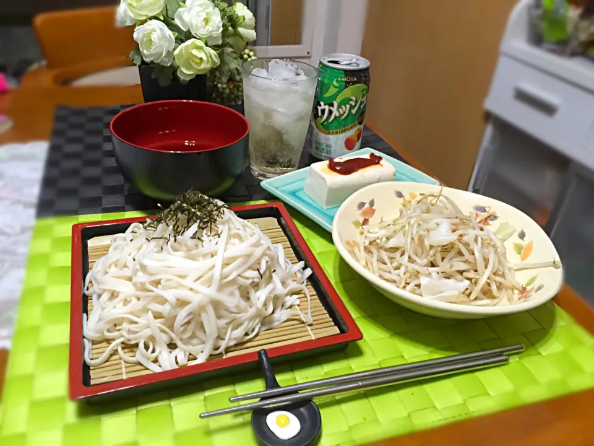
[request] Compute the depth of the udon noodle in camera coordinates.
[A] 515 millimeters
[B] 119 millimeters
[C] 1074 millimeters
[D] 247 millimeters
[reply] A
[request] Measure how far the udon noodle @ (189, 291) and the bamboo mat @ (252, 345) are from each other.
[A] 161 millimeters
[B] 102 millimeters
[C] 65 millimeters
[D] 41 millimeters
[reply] C
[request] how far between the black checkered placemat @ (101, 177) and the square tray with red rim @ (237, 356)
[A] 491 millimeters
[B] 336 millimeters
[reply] B
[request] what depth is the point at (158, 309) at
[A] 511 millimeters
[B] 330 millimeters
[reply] A
